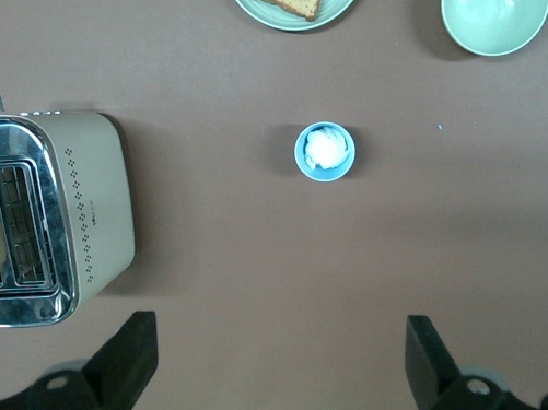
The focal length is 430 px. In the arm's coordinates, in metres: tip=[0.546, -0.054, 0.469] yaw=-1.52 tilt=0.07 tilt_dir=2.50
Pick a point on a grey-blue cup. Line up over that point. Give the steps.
Grey-blue cup: at (321, 175)
Going straight down, the gripper lands at: (315, 175)
Error right in the image ≈ 0.009 m
Error up in the image ≈ 0.008 m
Image right, in the arm's axes = (cos(yaw), sin(yaw)) = (cos(-1.52), sin(-1.52)) = (0.051, -0.999)
Image up, in the arm's axes = (-sin(yaw), cos(yaw)) = (0.999, 0.051)
Move = error right * image right + error up * image up = 0.009 * (0.051, -0.999) + 0.008 * (0.999, 0.051) = (0.008, -0.009) m
New position = tip + move = (0.546, -0.054) + (0.008, -0.009) = (0.554, -0.063) m
Length of the move = sqrt(0.008^2 + (-0.009)^2) = 0.012 m
Lined up before the move (within 0.02 m)? 0.012 < 0.02, so yes
